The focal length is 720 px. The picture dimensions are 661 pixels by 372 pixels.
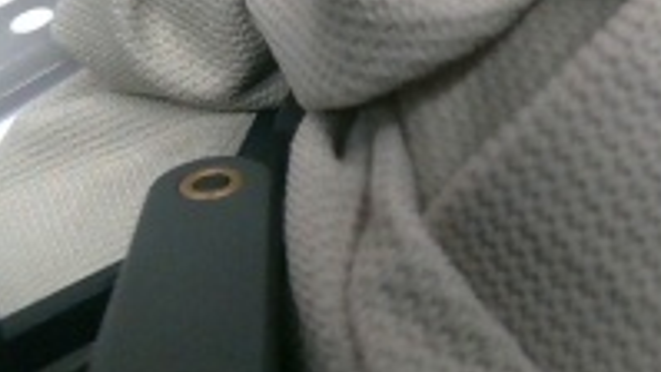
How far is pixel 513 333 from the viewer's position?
63 millimetres

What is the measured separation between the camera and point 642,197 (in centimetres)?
5.7

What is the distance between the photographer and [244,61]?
0.101 metres

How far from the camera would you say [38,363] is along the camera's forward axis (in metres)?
0.078

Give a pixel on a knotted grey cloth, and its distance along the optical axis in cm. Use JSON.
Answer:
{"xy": [553, 124], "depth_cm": 6.0}

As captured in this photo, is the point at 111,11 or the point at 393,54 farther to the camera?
the point at 111,11

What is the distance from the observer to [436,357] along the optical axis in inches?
2.53

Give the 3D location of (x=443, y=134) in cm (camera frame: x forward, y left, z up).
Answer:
(7.3, -1.2, 0.5)

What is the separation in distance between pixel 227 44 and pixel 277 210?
0.029 metres

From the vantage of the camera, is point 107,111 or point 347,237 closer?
point 347,237

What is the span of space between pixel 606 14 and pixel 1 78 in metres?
0.151

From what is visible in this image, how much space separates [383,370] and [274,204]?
0.025 meters

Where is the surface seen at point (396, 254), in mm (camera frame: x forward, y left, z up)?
(69, -7, -6)

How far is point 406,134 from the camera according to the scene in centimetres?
7.7

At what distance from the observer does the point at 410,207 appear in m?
0.072

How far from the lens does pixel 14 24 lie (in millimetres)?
161

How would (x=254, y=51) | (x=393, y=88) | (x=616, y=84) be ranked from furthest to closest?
(x=254, y=51)
(x=393, y=88)
(x=616, y=84)

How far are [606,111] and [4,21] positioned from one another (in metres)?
0.137
